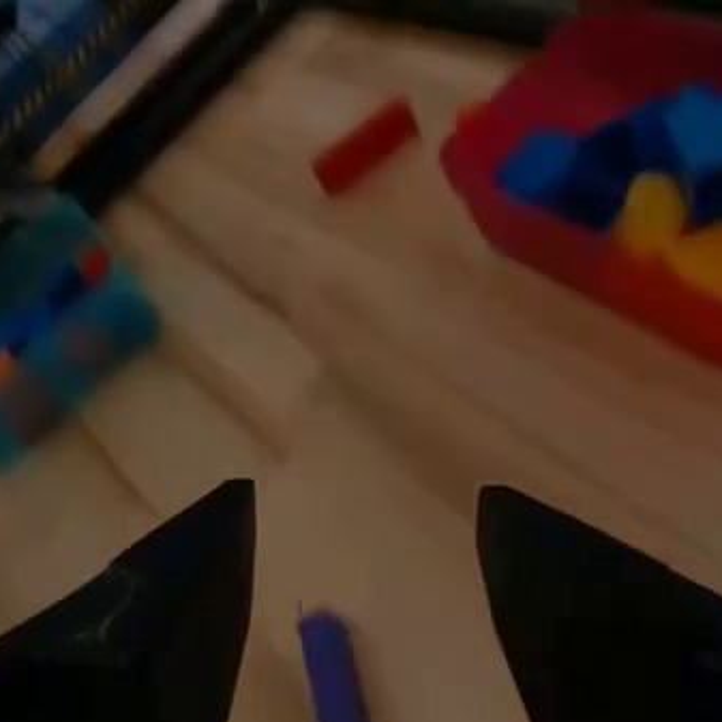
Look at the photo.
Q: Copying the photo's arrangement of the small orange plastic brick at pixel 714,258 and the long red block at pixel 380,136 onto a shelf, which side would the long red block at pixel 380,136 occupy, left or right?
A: left
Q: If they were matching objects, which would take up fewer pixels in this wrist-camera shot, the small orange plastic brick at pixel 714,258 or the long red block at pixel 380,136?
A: the long red block
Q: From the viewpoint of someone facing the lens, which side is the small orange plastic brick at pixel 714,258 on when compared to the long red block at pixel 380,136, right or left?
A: left
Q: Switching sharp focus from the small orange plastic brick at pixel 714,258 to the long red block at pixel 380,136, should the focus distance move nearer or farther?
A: farther
